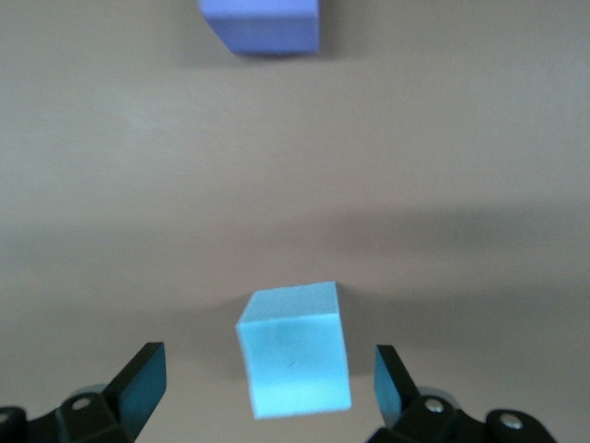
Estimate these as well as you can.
Prompt: Side offset from my fingertips to the blue block at pixel x=289, y=327 in m? Leave out the unit. Positive means right.
Response: 0.007

Prompt: How far must you still advance to be level with the blue block at pixel x=289, y=327 in m? Leave out the unit.
Response: 0.032

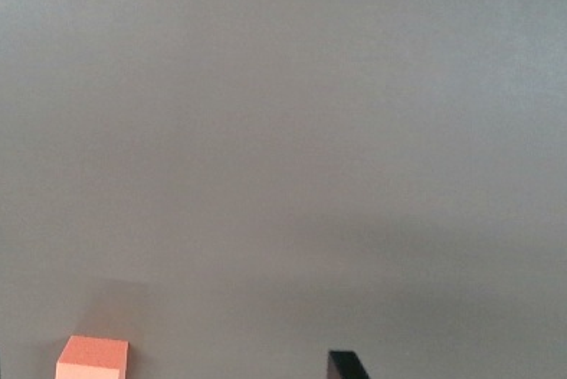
Prompt: Side offset from my fingertips to the orange block in m? Leave out the unit. Count right as positive.
Response: -0.095

Prompt: How far must you still advance to be level with the orange block in m? Leave out the unit.
Response: 0.351

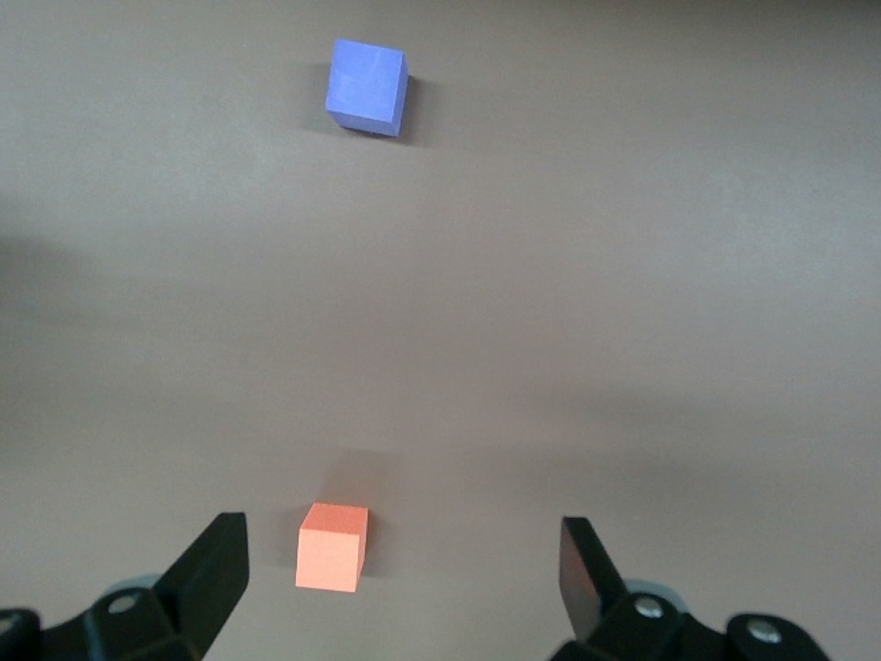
Prompt: Side offset from my fingertips to the blue block at pixel x=368, y=75 in m? Leave out the unit. Count right as positive.
Response: -0.051

Prompt: How far must you still advance to be level with the blue block at pixel x=368, y=75 in m? Leave out the unit.
Response: 0.324

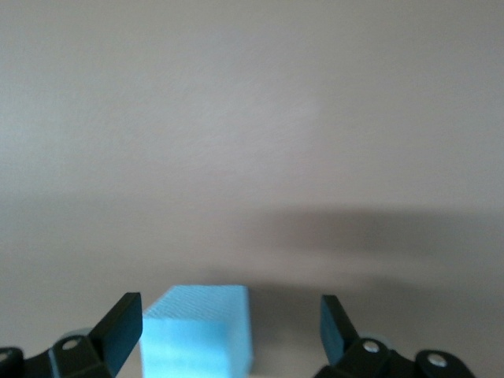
Prompt: Side offset from my fingertips to the blue block in m? Leave out the unit. Count right as positive.
Response: -0.022

Prompt: How far must you still advance to be level with the blue block in m? Leave out the unit.
Response: 0.011

